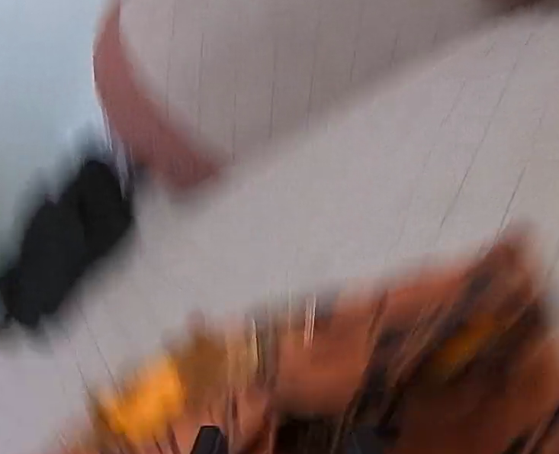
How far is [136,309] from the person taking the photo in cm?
42.9

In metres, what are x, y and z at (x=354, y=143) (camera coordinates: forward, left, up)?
(0.352, -0.056, 0.064)

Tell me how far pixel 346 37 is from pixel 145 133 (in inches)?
8.63

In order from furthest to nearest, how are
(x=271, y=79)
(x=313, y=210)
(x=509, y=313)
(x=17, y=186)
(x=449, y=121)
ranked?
1. (x=17, y=186)
2. (x=271, y=79)
3. (x=313, y=210)
4. (x=449, y=121)
5. (x=509, y=313)

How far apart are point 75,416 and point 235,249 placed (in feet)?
0.751

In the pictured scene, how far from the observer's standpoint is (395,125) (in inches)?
13.04

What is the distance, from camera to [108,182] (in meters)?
0.510

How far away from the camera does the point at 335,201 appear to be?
0.323 meters

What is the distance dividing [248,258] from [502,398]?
22.8 centimetres

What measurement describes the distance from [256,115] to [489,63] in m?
0.210

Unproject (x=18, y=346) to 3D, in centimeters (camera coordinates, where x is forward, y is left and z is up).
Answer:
(63.3, 40.9, -17.1)

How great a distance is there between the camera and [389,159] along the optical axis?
0.311m

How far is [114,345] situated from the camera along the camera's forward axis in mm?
420

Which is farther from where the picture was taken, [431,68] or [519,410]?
[431,68]

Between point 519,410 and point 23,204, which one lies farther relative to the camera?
point 23,204

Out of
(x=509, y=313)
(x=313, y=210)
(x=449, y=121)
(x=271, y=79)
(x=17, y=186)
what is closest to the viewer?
(x=509, y=313)

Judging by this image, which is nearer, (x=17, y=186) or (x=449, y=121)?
(x=449, y=121)

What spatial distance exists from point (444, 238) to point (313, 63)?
0.718 ft

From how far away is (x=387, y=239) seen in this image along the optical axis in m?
0.267

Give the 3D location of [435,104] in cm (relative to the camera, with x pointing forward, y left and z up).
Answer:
(31.5, -10.9, 9.0)

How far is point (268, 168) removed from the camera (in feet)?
1.386

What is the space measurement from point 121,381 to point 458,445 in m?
0.301

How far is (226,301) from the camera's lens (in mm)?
338
